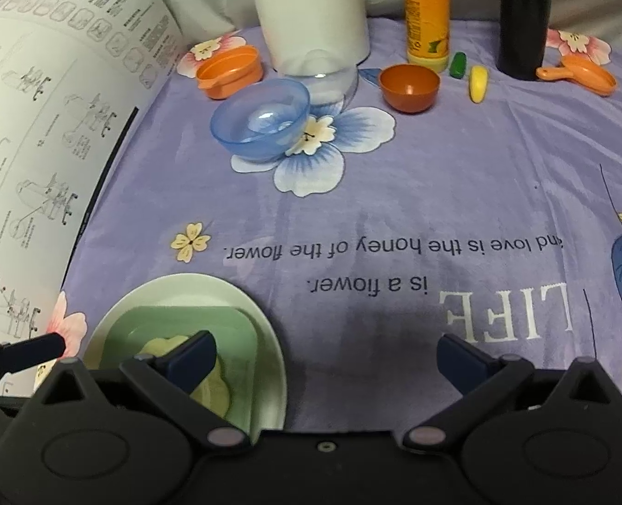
est. distance the orange scoop at (584, 75) to the yellow flower-shaped dish at (216, 386): 56.6 centimeters
est. distance the green square plate at (238, 331) to the blue bowl at (262, 119): 25.7 centimeters
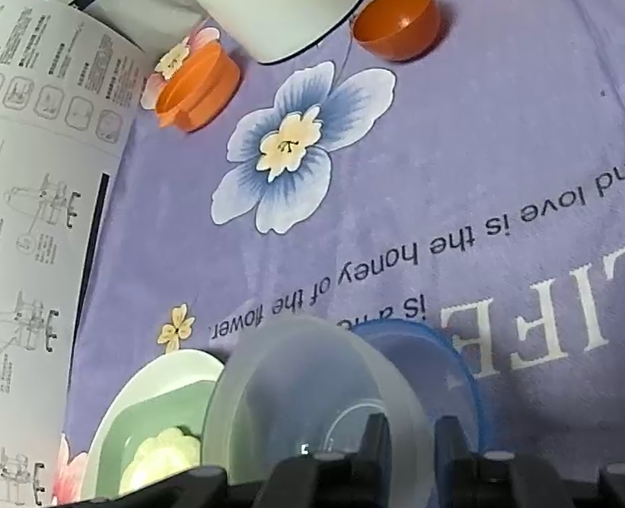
est. distance point (118, 301) to point (168, 406): 16.8 centimeters
est. distance point (29, 497) to point (217, 161): 36.1 centimeters
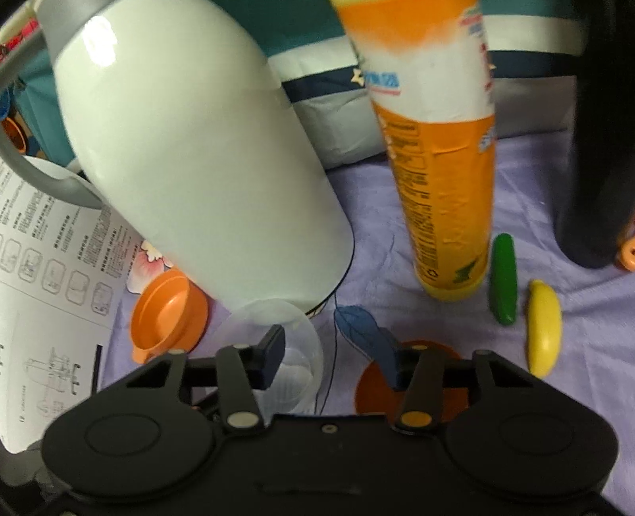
est. distance the white jug at (199, 159) to the orange bottle at (445, 179): 11.6 centimeters
est. distance point (406, 195) to the green toy cucumber at (503, 278): 10.1 centimeters
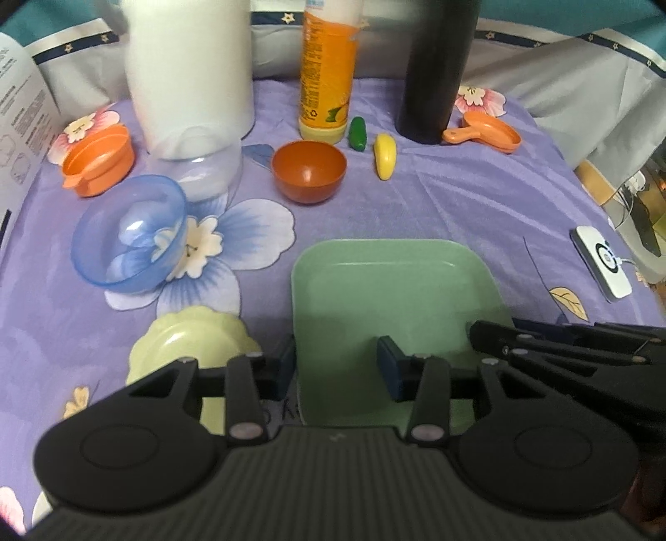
est. distance the green square plate at (387, 283) to the black flask at (437, 67): 25.0 centimeters
est. distance the pale yellow scalloped plate at (192, 337) to the brown-orange bowl at (309, 171): 17.7 centimeters
